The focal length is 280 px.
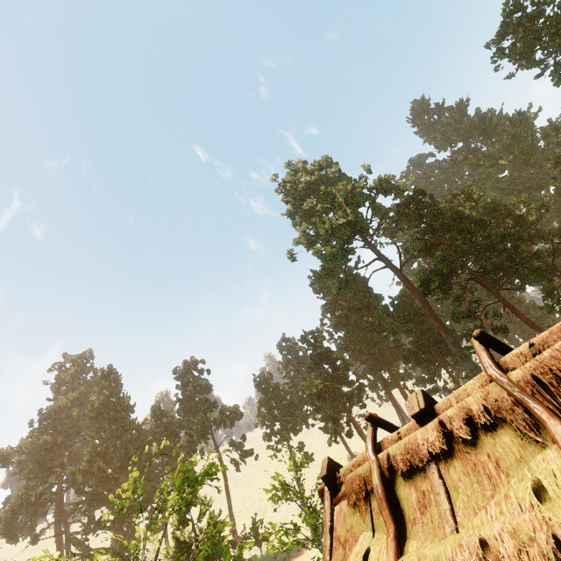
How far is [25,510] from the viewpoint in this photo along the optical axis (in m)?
34.3

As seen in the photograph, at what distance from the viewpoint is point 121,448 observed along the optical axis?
38312 mm

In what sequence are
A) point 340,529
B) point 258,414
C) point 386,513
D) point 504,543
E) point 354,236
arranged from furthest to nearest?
point 258,414
point 354,236
point 340,529
point 386,513
point 504,543

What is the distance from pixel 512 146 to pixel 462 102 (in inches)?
848

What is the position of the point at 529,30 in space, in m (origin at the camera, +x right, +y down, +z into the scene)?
(28.10, -28.30, 31.72)

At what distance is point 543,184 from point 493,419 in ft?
237

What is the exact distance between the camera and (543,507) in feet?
6.93

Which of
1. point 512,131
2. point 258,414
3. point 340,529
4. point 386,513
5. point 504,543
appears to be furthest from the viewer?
point 512,131

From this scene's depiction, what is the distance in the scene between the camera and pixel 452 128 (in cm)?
6347

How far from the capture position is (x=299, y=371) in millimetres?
54062

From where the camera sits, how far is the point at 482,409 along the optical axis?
2969 mm

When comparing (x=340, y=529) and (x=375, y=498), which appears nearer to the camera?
(x=375, y=498)

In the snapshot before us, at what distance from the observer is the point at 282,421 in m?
44.8

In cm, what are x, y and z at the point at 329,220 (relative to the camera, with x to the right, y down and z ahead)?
(627, -774, 3616)

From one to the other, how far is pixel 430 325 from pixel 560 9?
37886mm

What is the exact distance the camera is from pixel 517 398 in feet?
8.93

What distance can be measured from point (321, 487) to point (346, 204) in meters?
33.9

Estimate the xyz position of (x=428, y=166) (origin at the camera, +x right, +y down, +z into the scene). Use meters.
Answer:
(40.12, -31.07, 76.19)

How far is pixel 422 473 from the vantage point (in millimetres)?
3312

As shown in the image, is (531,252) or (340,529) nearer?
(340,529)

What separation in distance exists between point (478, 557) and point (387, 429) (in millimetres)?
2012

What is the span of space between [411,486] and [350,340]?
155 ft
